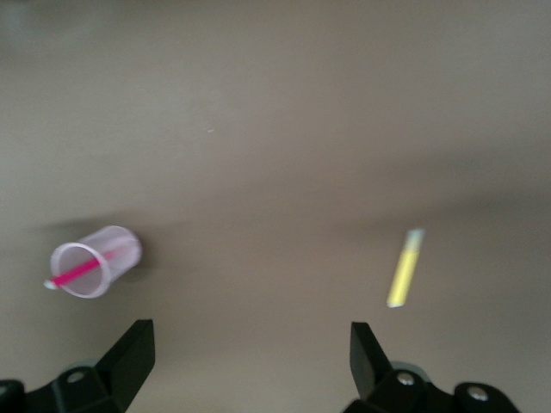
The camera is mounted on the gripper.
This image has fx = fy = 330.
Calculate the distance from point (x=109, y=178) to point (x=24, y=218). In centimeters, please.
About 19.8 cm.
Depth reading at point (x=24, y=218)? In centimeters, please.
About 60.3 cm.
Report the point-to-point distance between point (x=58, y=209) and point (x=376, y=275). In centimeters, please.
About 56.3 cm.
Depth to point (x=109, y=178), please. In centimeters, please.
About 55.9 cm.
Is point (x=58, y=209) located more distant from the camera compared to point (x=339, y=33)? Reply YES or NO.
YES.
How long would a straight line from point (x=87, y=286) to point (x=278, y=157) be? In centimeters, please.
About 36.2 cm.
